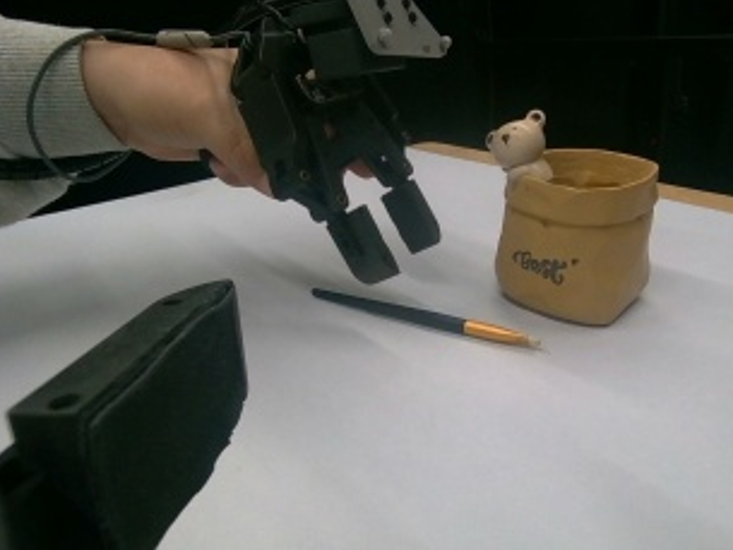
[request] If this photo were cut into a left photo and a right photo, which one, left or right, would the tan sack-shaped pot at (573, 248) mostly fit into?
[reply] Right.
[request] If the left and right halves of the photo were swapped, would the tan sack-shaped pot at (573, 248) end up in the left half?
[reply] Yes.
